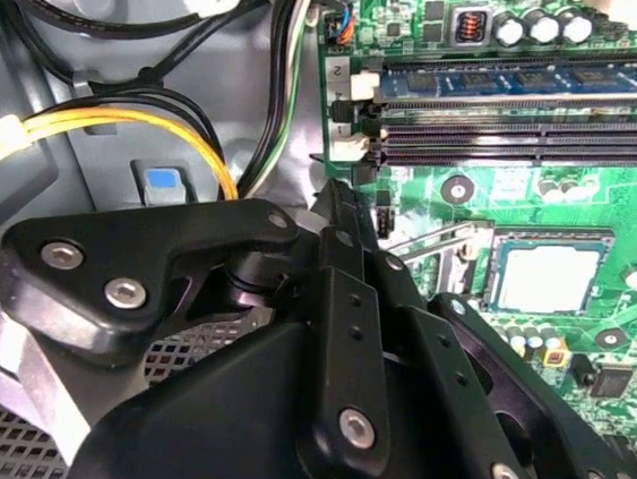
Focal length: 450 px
(1) Work out how far the spot at pixel (x=16, y=177) is from the camera's viewpoint. Answer in cm. Return JSON.
Solution: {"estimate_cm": 15.6}
(2) At what distance from the camera does the spot at pixel (x=141, y=239) appear? Answer in cm. Return JSON.
Solution: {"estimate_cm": 8.3}
(3) What depth does the camera see the spot at pixel (x=300, y=373) at? Answer in cm. Return JSON.
Solution: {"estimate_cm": 7.6}
(4) What's the camera's distance to the spot at pixel (x=79, y=14)? Answer in cm. Return JSON.
Solution: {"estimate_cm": 15.6}
(5) Tell me the distance from the camera to the spot at pixel (x=310, y=104). Answer in cm. Return JSON.
Solution: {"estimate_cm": 16.3}
